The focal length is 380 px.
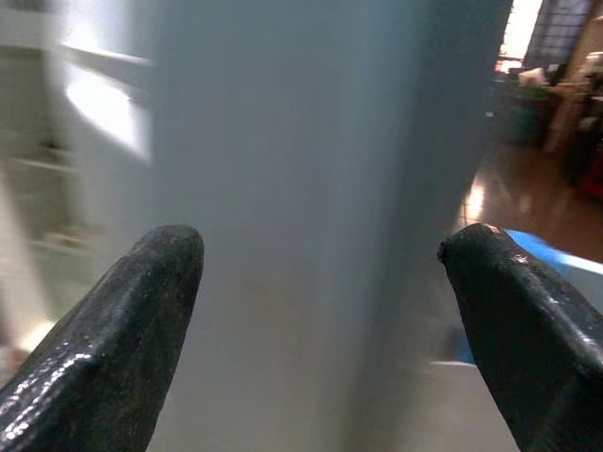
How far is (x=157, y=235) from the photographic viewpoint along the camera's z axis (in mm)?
80

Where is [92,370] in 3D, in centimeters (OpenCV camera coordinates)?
(-3.0, 2.2, 5.5)

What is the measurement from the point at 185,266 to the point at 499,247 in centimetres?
6.7

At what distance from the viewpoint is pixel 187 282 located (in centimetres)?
8.3

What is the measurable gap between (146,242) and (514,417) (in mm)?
81

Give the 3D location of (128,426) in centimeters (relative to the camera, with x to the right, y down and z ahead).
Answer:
(-2.9, 3.5, 6.4)

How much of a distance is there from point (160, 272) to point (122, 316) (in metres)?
0.014

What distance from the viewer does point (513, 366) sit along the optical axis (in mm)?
71

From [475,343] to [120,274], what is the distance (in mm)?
76

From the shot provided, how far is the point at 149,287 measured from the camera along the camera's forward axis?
70 mm

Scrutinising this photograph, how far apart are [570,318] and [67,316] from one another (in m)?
0.085

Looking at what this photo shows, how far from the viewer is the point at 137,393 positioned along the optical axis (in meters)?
0.065

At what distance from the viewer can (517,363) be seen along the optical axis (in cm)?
7.0

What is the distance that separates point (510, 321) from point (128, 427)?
0.072 meters

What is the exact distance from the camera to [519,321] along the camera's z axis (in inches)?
2.73

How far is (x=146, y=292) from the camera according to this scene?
2.70 inches

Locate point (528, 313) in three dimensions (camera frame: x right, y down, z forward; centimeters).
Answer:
(4.1, 1.6, 6.7)

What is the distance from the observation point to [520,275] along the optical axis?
0.071 m
